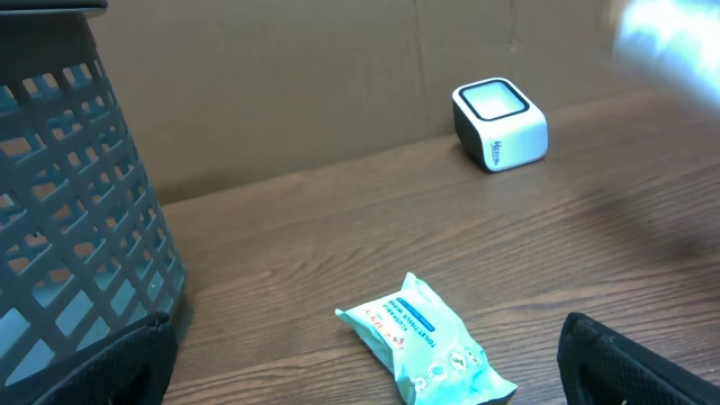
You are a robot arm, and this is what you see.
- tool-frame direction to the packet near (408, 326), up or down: down
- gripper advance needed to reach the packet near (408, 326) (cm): 12.5
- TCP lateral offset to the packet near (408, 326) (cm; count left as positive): -3.4
